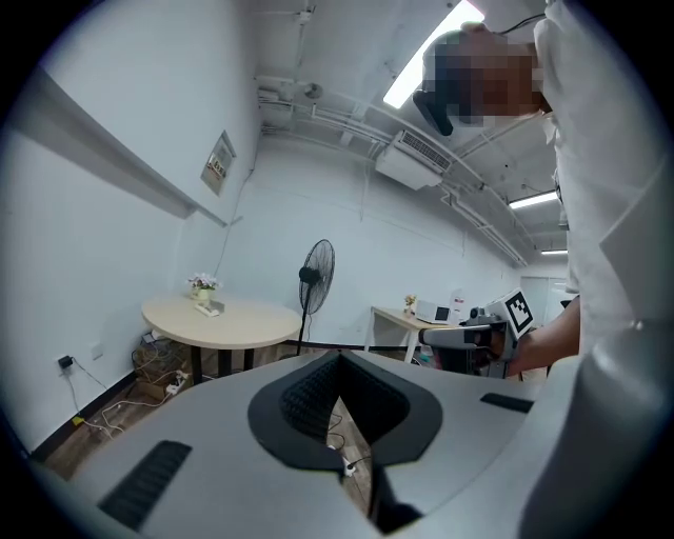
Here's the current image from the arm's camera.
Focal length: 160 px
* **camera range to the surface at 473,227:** 3.24 m.
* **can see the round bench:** YES.
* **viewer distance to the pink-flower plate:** Can't see any pink-flower plate.
